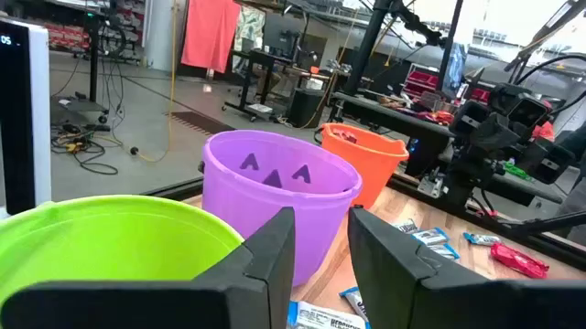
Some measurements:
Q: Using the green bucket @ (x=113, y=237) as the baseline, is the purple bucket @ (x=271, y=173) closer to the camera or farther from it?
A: Farther
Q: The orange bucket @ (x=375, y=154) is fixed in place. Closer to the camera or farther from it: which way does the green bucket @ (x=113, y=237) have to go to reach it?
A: Farther
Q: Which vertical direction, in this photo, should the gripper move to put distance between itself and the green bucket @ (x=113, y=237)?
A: Up
